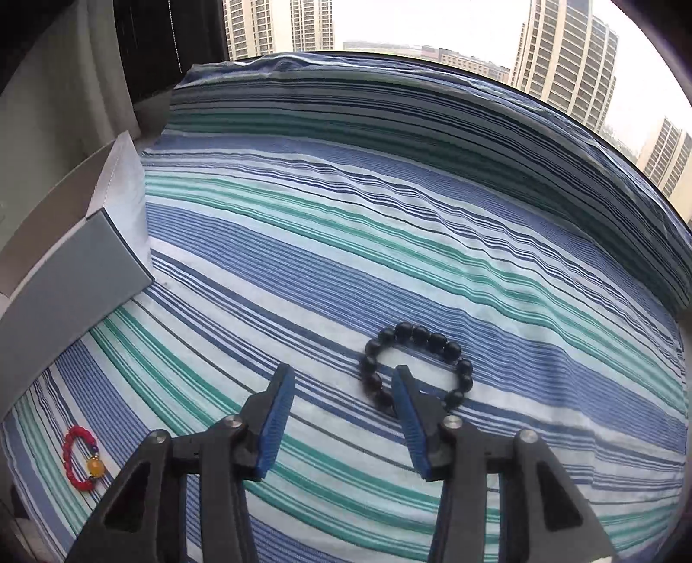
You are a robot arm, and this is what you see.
What's the distance to pixel <532, 142> from the camera position?
Approx. 22.7 cm
Compute the depth of pixel <406, 178> in camera coordinates.
Approx. 28.7 cm
Is pixel <180, 221> less than 16 cm out from the lens? True or false?
False
Depth to pixel <551, 307>, please.
Approx. 19.2 cm
